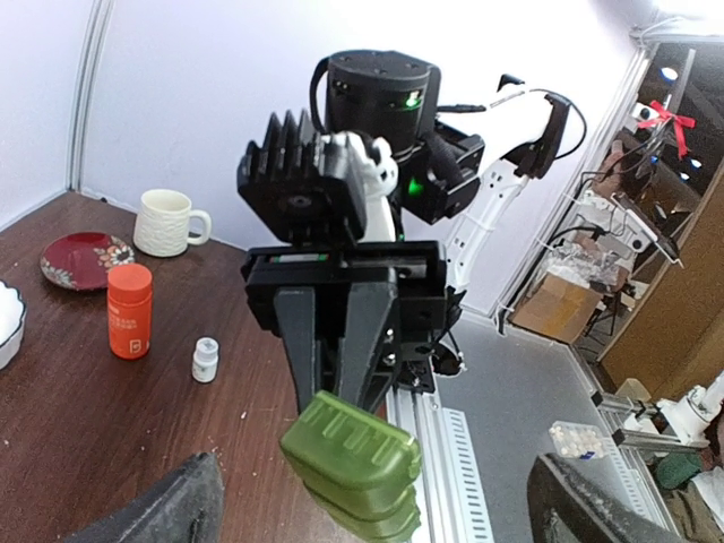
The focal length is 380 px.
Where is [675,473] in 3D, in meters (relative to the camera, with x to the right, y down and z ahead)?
(1.717, 1.077, 1.497)

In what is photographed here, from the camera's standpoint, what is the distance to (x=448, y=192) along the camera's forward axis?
0.258 meters

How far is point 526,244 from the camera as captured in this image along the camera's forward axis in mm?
777

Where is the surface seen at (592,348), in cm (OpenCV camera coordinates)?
(188.5, 56.7, 287.0)

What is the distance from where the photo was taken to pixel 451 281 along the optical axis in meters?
0.528

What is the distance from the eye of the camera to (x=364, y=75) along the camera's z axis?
0.171 m

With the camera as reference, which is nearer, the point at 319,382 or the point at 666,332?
the point at 319,382

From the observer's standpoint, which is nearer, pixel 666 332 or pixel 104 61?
pixel 104 61

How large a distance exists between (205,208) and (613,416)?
983 millimetres

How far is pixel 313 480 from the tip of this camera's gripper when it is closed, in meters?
0.026

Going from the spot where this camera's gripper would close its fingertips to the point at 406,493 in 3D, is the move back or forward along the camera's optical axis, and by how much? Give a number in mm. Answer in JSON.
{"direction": "forward", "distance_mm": 20}

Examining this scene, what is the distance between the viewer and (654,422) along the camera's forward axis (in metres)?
0.743

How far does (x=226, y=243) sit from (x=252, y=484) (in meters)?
0.540

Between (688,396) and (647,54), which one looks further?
(688,396)

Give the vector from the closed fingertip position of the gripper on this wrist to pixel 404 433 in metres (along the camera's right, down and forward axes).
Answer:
(0.008, -0.009, 0.013)

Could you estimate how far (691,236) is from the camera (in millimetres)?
2148

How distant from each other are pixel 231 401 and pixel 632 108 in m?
0.876

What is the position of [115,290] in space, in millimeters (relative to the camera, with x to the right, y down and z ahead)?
(-270, 8, 340)

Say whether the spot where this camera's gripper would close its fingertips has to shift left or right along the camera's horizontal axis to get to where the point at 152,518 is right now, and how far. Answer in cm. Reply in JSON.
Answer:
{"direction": "left", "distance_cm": 4.6}

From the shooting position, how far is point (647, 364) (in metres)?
2.256

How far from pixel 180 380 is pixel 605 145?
0.840m

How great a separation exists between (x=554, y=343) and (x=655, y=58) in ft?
2.325

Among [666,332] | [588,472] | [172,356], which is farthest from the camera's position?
[666,332]

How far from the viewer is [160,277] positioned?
0.536m

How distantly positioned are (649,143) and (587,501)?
24.72 inches

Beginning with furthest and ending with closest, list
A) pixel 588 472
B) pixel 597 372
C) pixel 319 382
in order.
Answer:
pixel 597 372 > pixel 588 472 > pixel 319 382

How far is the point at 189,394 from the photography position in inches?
15.57
